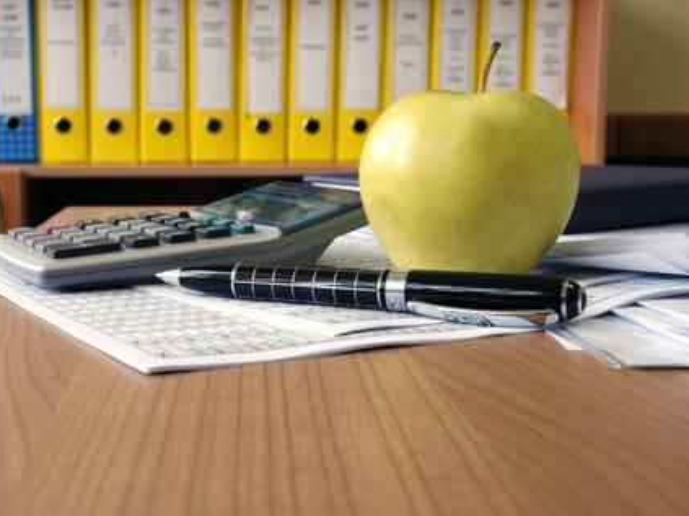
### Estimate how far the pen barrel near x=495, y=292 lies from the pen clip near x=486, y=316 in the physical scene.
0.009 metres

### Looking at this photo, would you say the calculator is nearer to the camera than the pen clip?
No

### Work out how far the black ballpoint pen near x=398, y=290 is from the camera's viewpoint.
0.418 metres

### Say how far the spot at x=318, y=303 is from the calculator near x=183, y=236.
0.074 metres

